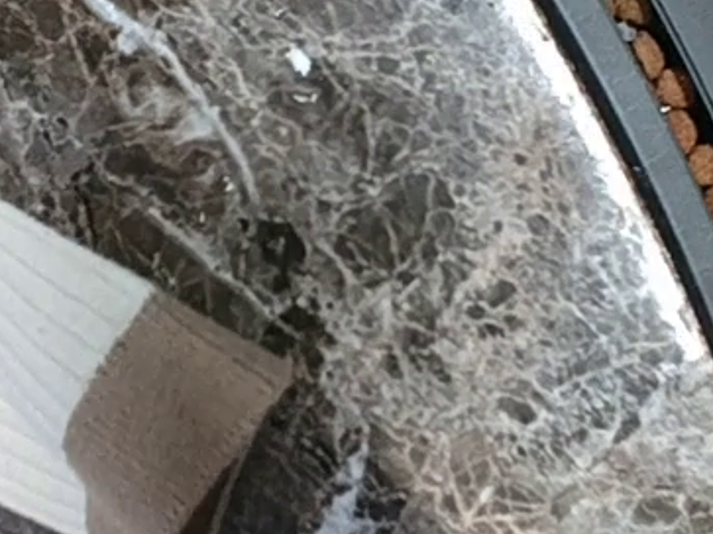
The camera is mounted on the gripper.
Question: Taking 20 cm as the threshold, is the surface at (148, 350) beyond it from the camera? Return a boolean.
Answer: False

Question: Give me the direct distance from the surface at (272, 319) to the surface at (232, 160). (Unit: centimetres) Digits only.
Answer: 3.0

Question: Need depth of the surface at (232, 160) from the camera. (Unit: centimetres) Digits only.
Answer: 11.8

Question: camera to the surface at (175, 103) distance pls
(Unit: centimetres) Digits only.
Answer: 11.6

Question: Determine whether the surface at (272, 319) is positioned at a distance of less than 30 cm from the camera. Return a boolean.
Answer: True

